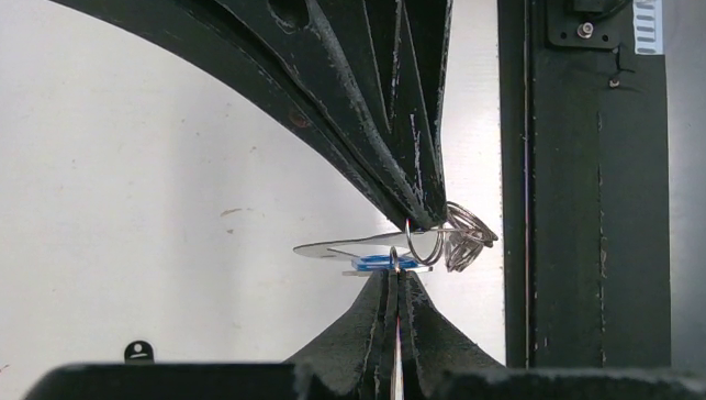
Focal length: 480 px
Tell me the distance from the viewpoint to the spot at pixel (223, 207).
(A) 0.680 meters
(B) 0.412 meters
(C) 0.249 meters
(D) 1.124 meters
(B)
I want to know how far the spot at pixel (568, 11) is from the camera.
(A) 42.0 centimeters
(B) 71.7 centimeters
(A)
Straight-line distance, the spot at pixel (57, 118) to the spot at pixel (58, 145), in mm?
23 millimeters
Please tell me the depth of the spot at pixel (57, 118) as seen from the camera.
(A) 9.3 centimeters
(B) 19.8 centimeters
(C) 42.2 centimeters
(C)
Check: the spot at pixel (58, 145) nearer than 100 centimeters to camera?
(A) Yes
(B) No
(A)
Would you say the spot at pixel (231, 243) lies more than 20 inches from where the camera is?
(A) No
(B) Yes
(A)
